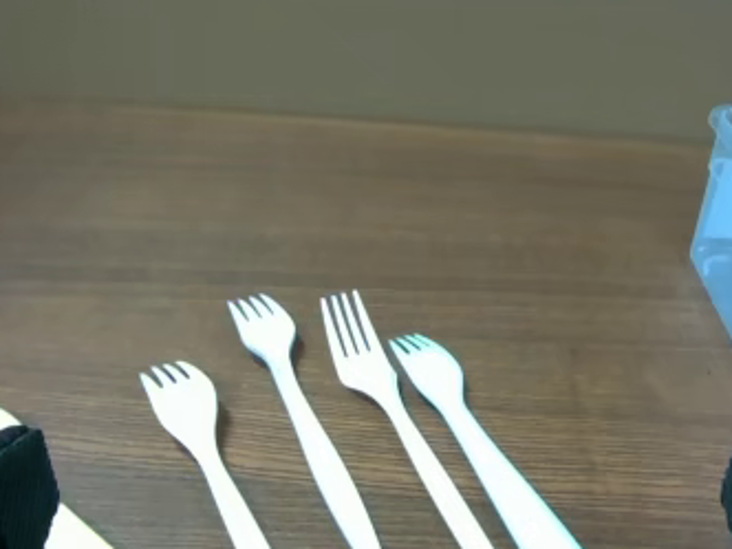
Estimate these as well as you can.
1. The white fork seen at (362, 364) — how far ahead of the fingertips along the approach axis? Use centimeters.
21
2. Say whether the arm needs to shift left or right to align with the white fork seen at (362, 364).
left
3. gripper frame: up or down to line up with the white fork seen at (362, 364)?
down
